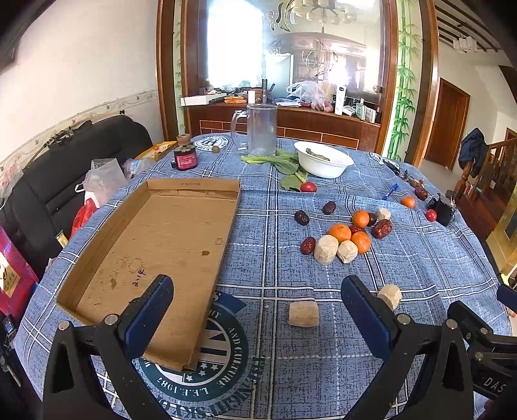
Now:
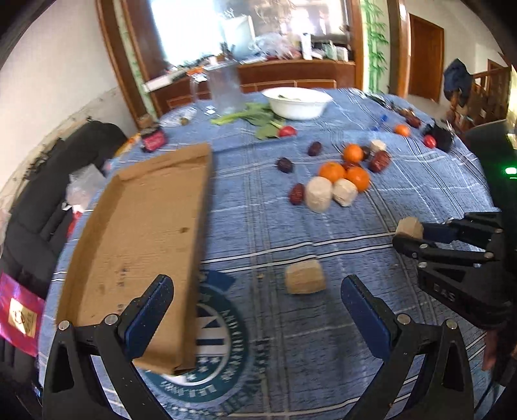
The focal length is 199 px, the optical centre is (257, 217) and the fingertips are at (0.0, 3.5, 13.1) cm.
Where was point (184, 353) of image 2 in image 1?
[194, 355]
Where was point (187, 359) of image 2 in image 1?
[193, 361]
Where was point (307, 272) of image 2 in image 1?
[305, 310]
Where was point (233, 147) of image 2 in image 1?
[259, 189]
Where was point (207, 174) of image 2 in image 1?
[233, 210]
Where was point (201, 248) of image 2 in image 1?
[218, 273]
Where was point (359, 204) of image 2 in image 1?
[357, 263]
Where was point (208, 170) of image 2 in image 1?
[235, 206]
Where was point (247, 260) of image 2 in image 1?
[256, 291]
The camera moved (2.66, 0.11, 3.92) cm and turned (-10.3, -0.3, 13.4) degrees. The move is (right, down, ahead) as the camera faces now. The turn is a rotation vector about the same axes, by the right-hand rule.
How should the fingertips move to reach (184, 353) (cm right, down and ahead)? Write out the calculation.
Match in image 1: (194, 355)
Lens distortion: too large to triangulate
Depth ≈ 11.7 cm
Right of the camera ≈ -5.5 cm
Down from the camera ≈ 10.3 cm
From the fingertips = (right, down, depth) - fingertips = (-5.5, 10.3, 11.7) - (0.0, 3.5, 13.1) = (-5.5, 6.8, -1.4) cm
Between the fingers? no
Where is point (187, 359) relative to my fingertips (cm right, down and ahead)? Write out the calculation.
Match in image 1: (193, 361)
Lens distortion: too large to triangulate
Depth ≈ 11.8 cm
Right of the camera ≈ -5.4 cm
Down from the camera ≈ 11.0 cm
From the fingertips = (right, down, depth) - fingertips = (-5.4, 11.0, 11.8) - (0.0, 3.5, 13.1) = (-5.4, 7.5, -1.3) cm
Between the fingers? no
